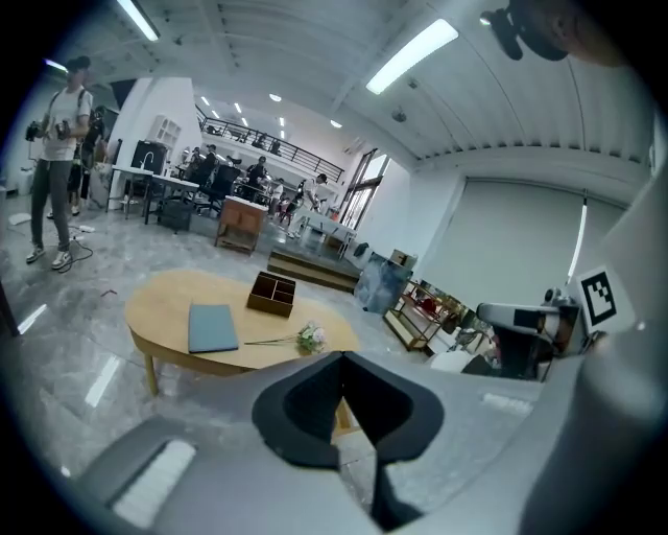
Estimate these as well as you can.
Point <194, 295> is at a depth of 0.501m.
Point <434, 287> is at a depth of 2.052m.
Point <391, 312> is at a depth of 2.013m.
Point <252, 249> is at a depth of 2.328m.
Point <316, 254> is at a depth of 3.053m.
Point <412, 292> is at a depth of 2.184m.
